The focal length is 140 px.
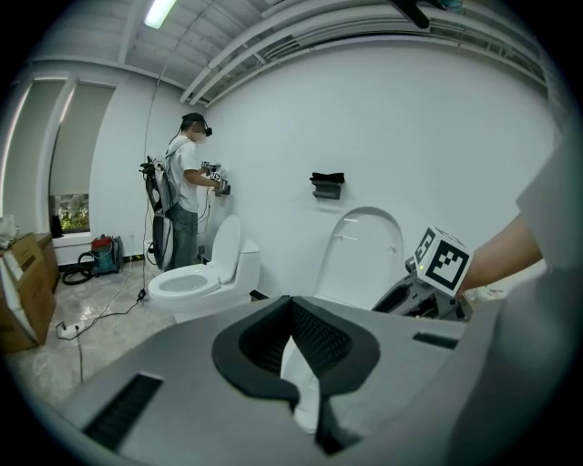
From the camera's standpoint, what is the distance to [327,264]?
27.09 inches

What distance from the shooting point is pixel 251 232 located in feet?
4.11

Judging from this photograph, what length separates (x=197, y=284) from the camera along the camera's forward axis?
0.82m

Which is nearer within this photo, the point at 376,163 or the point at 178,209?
the point at 376,163

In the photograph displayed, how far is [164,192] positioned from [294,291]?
4.010 feet

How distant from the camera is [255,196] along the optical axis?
1211 millimetres

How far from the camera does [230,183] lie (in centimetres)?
140.0

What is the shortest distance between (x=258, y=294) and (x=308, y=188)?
1.06 m

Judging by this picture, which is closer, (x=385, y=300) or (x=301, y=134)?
(x=385, y=300)

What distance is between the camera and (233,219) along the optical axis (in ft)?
3.06

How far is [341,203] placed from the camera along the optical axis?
2.773ft

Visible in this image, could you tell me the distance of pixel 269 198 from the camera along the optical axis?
1.13 meters

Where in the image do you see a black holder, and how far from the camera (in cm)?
(326, 185), 84.0 cm

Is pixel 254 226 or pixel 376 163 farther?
pixel 254 226

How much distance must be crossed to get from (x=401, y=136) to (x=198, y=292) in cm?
150.2

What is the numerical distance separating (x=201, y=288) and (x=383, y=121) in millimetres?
1516

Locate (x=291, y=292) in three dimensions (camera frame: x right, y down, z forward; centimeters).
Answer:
(0.6, 50.7, 106.2)

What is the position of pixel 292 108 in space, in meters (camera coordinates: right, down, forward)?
(0.014, -1.069, 0.975)
